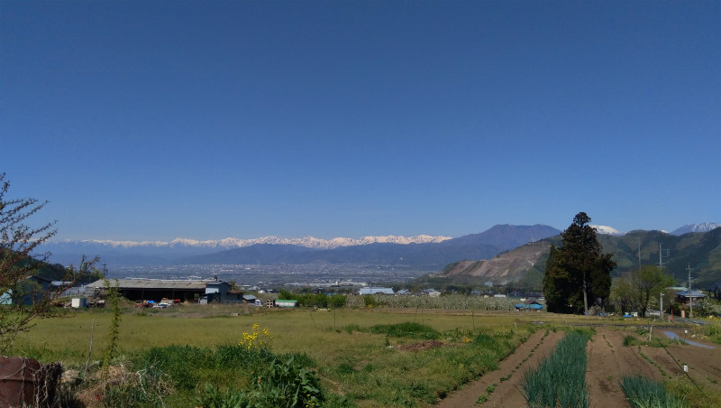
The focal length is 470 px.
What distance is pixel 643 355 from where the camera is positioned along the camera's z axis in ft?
70.3

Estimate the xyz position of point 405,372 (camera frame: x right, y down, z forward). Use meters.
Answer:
(1.40, 5.29, 14.63)

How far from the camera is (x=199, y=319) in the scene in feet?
131

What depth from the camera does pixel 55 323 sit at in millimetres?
31391

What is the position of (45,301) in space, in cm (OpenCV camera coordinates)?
(-436, 134, 644)

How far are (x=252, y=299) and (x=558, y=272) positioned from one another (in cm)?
4884

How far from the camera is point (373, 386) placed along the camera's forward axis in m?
12.1

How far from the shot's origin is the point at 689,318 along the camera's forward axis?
56.3 m

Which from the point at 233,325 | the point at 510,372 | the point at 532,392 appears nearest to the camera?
the point at 532,392

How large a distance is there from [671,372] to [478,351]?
6.80 m

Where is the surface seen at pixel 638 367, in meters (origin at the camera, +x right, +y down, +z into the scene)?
(10.45, 6.15, 17.48)

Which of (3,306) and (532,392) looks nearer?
(3,306)

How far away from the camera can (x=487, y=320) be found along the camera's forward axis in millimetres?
43969

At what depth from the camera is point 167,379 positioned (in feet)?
32.6

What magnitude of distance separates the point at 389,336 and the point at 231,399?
20922 millimetres

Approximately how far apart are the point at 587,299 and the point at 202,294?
168 ft

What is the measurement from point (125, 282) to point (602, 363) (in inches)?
2731

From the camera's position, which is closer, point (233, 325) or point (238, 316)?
point (233, 325)

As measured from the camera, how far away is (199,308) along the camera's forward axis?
1959 inches

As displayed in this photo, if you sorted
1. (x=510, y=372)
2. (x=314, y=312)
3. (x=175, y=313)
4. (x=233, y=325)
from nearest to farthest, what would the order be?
(x=510, y=372) → (x=233, y=325) → (x=175, y=313) → (x=314, y=312)

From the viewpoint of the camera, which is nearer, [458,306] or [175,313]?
[175,313]

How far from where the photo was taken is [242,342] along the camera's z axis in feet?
51.9

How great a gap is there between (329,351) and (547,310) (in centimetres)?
5012
